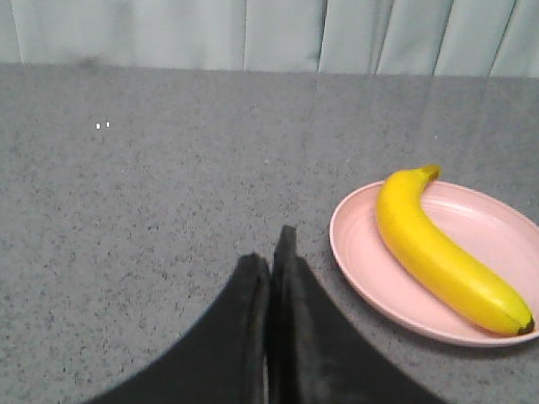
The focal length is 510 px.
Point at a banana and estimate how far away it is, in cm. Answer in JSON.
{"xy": [462, 283], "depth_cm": 38.9}
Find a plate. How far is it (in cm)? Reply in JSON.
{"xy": [495, 233], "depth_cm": 48.4}
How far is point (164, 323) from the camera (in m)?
0.38
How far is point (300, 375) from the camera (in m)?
0.07
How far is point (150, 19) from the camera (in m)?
0.73
